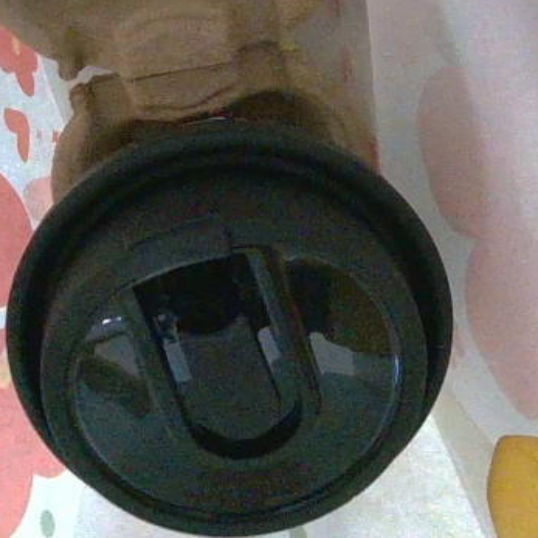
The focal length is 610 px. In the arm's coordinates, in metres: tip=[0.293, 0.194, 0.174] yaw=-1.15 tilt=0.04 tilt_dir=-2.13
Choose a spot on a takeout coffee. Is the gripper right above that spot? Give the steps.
Takeout coffee: at (228, 349)
Going straight down, the gripper lands at: (237, 393)
Offset right in the image: about -0.001 m
Offset up in the image: about 0.009 m
Image right, in the arm's axes = (cos(yaw), sin(yaw)) = (cos(-1.15), sin(-1.15)) = (0.408, -0.913)
Image up, in the arm's axes = (-sin(yaw), cos(yaw)) = (0.913, 0.408)
Move = offset right * image right + offset up * image up = -0.001 * (0.408, -0.913) + 0.009 * (0.913, 0.408) = (0.008, 0.005) m
Target = tip + move = (0.293, 0.194) + (0.008, 0.005) = (0.301, 0.199) m
Length of the move = sqrt(0.008^2 + 0.005^2) = 0.009 m
Lined up (within 0.02 m)? 0.009 < 0.02, so yes
